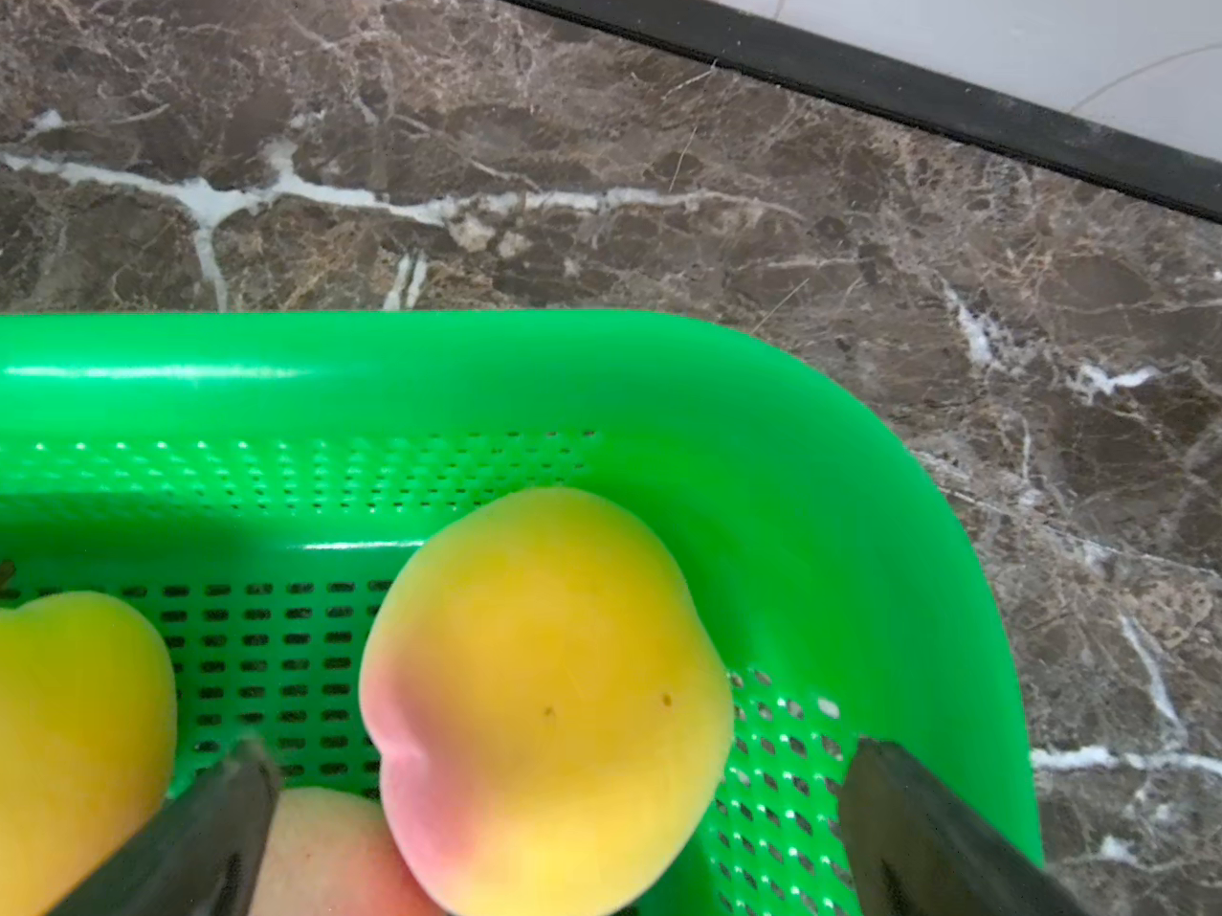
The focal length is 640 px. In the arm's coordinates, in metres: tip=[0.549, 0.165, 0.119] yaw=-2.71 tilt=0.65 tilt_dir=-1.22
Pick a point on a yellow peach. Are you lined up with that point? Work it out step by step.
Yellow peach: at (543, 706)
Where the gripper would land if lowered vertically: (560, 741)
Error right in the image: about -0.003 m
Error up in the image: about 0.005 m
Image right, in the arm's axes = (cos(yaw), sin(yaw)) = (cos(-2.71), sin(-2.71)) = (-0.908, -0.418)
Image up, in the arm's axes = (-sin(yaw), cos(yaw)) = (0.418, -0.908)
Move = error right * image right + error up * image up = -0.003 * (-0.908, -0.418) + 0.005 * (0.418, -0.908) = (0.005, -0.003) m
New position = tip + move = (0.549, 0.165) + (0.005, -0.003) = (0.554, 0.162) m
Distance to move = sqrt(0.005^2 + (-0.003)^2) = 0.006 m
Lined up (within 0.02 m)? 0.006 < 0.02, so yes
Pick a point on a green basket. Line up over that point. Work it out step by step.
Green basket: at (243, 369)
Where the gripper would land if lowered vertically: (560, 741)
Error right in the image: about -0.053 m
Error up in the image: about 0.057 m
Image right, in the arm's axes = (cos(yaw), sin(yaw)) = (cos(-2.71), sin(-2.71)) = (-0.908, -0.418)
Image up, in the arm's axes = (-sin(yaw), cos(yaw)) = (0.418, -0.908)
Move = error right * image right + error up * image up = -0.053 * (-0.908, -0.418) + 0.057 * (0.418, -0.908) = (0.072, -0.030) m
New position = tip + move = (0.549, 0.165) + (0.072, -0.030) = (0.621, 0.135) m
Distance to move = sqrt(0.072^2 + (-0.030)^2) = 0.078 m
Lined up already (within 0.02 m)? 0.078 >= 0.02, so no
